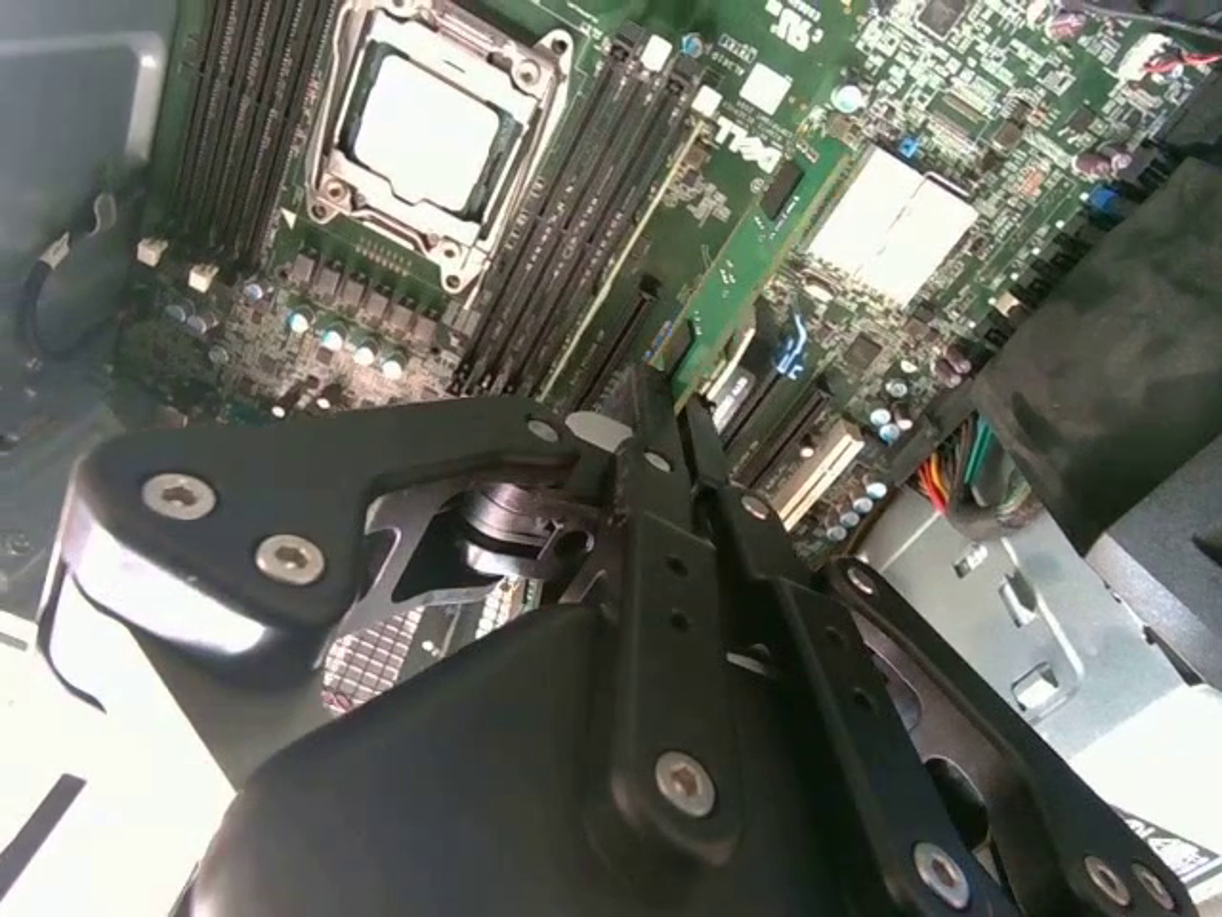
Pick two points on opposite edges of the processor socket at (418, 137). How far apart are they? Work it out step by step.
Physical size ~ 7.8 cm
Edges: (319, 112), (537, 169)
Apparent size = sqrt((537 - 319)**2 + (169 - 112)**2) = 225 px
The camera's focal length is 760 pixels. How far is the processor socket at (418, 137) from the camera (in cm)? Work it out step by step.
Distance from the camera = focal length * physical size / apparent size = 760 * 7.8 / 225 = 26.3 cm
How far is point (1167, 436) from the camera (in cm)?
19.3
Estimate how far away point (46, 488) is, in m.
0.252
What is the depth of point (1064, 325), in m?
0.243
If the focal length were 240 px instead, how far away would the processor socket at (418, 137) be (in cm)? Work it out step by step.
Distance from the camera = focal length * physical size / apparent size = 240 * 7.8 / 225 = 8.3 cm
